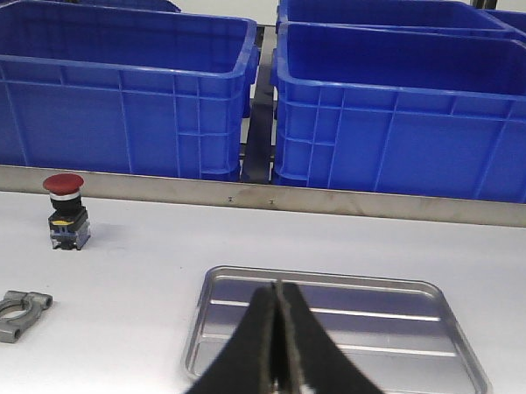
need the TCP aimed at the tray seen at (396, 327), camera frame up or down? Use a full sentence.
To aim directly at the tray, the end effector must shift, in its own camera frame, down.
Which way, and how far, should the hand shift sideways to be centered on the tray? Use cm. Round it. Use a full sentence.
The lateral shift required before the jaws line up with the tray is 11 centimetres right.
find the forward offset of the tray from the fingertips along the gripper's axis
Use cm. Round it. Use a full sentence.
Looking down the gripper's axis, the fingertips are behind the tray by 23 centimetres.
